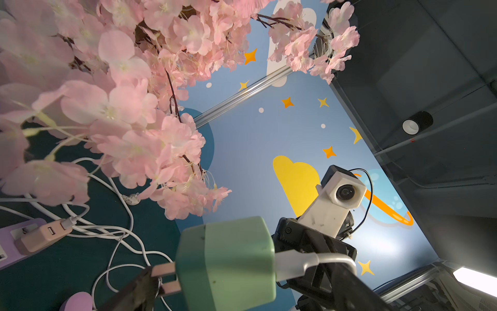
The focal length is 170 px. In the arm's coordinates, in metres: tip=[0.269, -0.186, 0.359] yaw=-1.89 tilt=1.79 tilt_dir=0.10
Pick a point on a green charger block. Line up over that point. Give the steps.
Green charger block: at (225, 255)
Where the gripper would land: (244, 268)
Offset right in the image ≈ -0.014 m
Offset up in the image ≈ -0.007 m (measured in the arm's xy plane; from this camera angle, the point appears above the landing spot)
Image right, in the arm's axes = (cos(yaw), sin(yaw)) = (cos(-1.89), sin(-1.89)) = (-0.314, -0.949)
Image up, in the arm's axes = (-sin(yaw), cos(yaw)) = (0.949, -0.314)
Move = offset right × image right + offset up × image up = -0.014 × (-0.314, -0.949) + (-0.007) × (0.949, -0.314) = (-0.002, 0.015) m
Goal = tip + move = (0.269, -0.186) + (-0.002, 0.015) = (0.267, -0.171) m
Distance to move = √((-0.002)² + 0.015²) = 0.015 m
Already lined up (within 0.02 m)? 0.015 < 0.02, so yes
